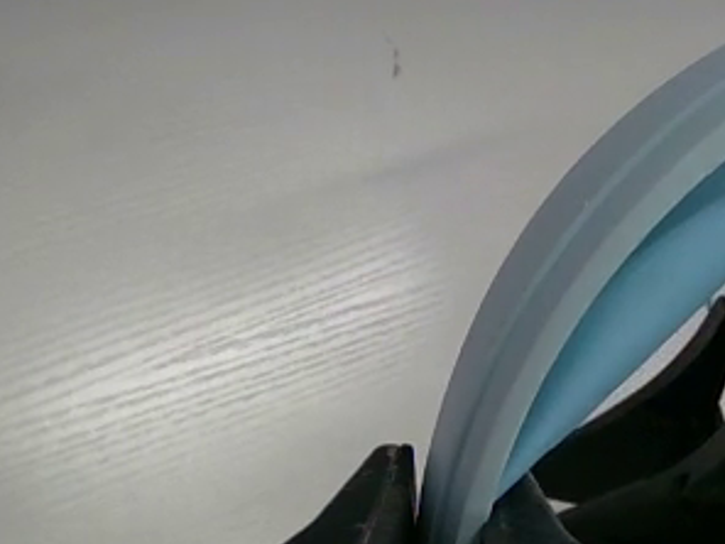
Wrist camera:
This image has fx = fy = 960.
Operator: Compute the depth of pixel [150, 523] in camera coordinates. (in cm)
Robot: Around 42 cm.
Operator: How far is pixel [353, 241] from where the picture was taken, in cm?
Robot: 51 cm, roughly.
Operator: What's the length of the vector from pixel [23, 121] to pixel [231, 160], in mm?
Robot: It comes to 96 mm.
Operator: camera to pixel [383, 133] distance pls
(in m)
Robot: Maybe 0.54 m.
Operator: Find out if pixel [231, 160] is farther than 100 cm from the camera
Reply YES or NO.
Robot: NO.
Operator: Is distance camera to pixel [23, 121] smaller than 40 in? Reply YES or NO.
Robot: YES.
